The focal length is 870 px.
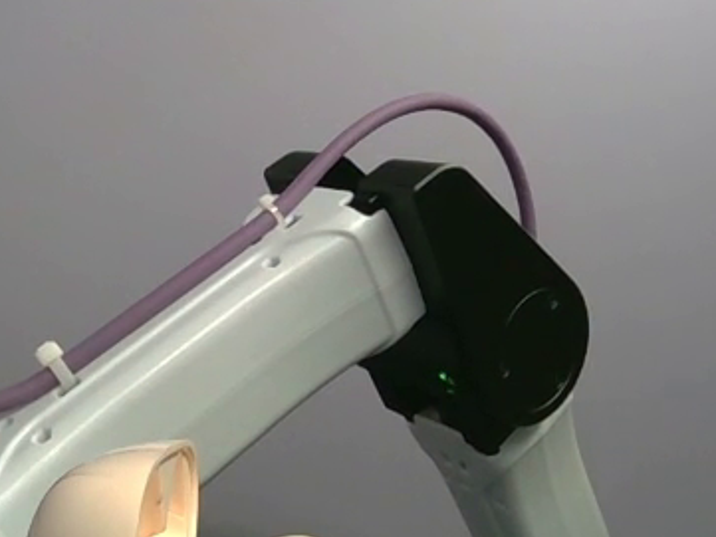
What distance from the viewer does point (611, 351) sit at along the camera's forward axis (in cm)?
79.6

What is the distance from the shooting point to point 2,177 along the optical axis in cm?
91.9

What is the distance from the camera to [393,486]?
2.753ft

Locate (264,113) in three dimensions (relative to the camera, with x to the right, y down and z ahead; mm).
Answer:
(-93, -151, 842)

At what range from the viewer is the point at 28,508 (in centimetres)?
23.2

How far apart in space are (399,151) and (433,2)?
0.14m

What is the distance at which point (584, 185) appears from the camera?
78.4 cm

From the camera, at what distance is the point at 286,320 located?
28.4 centimetres

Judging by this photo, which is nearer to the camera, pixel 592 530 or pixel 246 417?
pixel 246 417

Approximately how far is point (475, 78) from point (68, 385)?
605mm

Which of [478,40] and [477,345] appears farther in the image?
[478,40]

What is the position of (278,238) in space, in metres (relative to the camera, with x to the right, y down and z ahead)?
(-0.028, -0.010, 0.300)

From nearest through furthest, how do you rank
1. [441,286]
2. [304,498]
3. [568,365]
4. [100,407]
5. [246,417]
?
[100,407], [246,417], [441,286], [568,365], [304,498]

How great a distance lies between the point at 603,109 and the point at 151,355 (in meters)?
0.60

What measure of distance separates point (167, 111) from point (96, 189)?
0.380ft

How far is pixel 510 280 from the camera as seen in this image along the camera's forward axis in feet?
1.06

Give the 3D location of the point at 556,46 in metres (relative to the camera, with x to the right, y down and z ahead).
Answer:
(0.170, -0.194, 0.775)

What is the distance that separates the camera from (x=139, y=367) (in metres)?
0.26

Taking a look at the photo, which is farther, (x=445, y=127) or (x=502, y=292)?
(x=445, y=127)

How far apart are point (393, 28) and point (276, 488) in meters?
0.46

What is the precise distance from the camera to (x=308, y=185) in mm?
327

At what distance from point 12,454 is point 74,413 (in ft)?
0.07

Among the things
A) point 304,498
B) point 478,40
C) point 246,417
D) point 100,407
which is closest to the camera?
point 100,407
